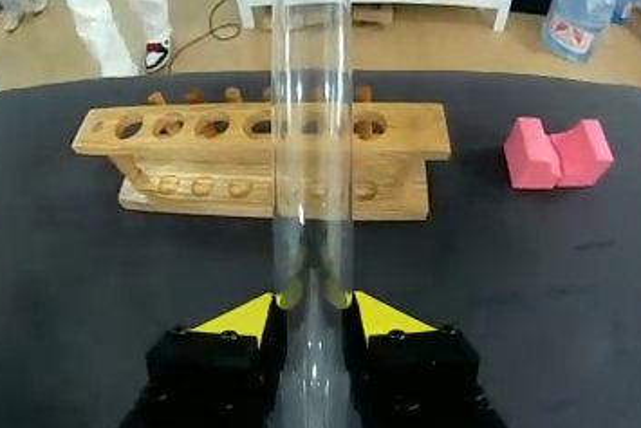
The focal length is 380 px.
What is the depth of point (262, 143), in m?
0.208
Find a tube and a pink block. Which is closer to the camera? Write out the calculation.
Tube: at (309, 8), depth ≈ 9.5 cm
Pink block: at (535, 167), depth ≈ 25.1 cm
Compare the depths: 9.5 < 25.1
Closer to the camera: tube
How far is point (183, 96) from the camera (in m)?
0.350
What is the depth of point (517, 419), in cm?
18.0
